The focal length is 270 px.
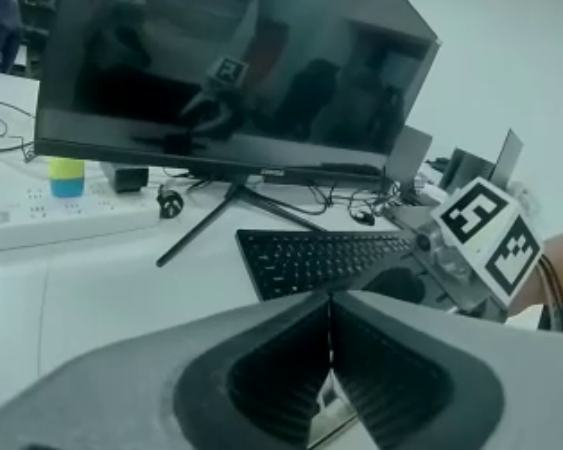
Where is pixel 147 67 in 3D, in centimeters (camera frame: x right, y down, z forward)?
(-14.4, -15.3, 23.9)

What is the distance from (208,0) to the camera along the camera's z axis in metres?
0.220

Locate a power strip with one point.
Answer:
[51, 217]

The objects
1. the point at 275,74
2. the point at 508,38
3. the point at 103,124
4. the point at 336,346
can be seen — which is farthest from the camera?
the point at 508,38

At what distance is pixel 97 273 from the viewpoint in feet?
0.941

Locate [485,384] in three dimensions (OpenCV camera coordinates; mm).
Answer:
(39, 35, 44)

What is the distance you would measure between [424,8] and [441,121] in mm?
1271

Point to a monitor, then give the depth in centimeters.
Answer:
[223,31], 24.9 centimeters

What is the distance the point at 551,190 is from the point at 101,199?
2.461 meters

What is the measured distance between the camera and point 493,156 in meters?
1.726

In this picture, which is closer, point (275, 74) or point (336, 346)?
point (336, 346)

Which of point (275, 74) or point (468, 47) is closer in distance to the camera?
point (275, 74)

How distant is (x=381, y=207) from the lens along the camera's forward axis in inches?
29.71

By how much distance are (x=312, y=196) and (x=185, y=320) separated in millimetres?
463

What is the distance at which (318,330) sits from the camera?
4.15 inches

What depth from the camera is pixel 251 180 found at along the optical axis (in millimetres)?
566

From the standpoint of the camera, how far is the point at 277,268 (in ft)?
1.226

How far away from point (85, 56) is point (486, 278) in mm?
397

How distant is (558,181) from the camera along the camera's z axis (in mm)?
1358
